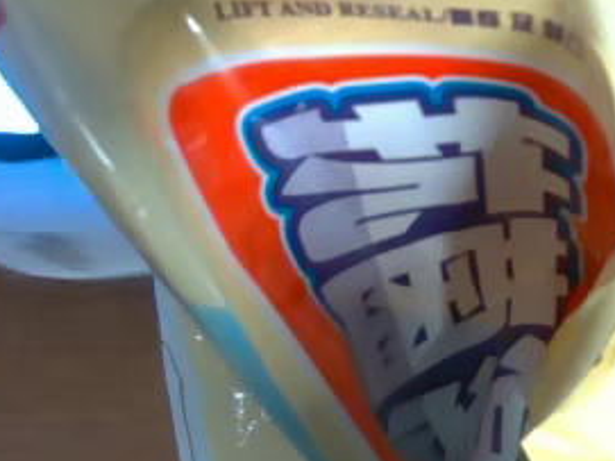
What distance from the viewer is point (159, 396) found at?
22.3cm

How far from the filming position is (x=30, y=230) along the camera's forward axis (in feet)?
0.581

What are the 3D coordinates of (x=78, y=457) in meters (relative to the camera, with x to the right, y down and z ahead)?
(-0.062, 0.063, 0.225)

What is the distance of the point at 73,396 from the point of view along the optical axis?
0.227 meters

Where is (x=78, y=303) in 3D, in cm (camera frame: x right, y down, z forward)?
(-6.4, 2.0, 22.9)

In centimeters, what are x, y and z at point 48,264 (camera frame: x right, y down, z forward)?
(-6.8, 0.8, 21.5)

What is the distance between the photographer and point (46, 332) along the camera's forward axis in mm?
229

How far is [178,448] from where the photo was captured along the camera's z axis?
22.1 cm

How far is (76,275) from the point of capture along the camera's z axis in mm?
222

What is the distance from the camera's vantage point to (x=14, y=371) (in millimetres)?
230

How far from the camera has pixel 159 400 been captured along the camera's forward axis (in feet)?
0.732

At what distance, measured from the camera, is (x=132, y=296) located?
226mm
